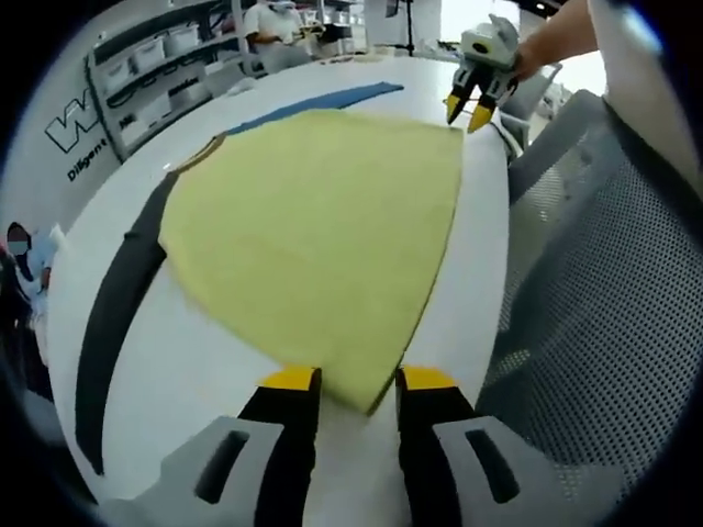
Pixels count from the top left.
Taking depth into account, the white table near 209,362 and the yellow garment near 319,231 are 13 cm apart.
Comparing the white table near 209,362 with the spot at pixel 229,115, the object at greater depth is the spot at pixel 229,115.
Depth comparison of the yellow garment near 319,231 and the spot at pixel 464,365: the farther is the yellow garment near 319,231.
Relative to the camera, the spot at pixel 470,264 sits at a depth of 16 cm.
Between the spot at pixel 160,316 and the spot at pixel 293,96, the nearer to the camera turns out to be the spot at pixel 160,316.
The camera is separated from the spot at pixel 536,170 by 20 cm.
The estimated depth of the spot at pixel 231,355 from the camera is 13 cm.
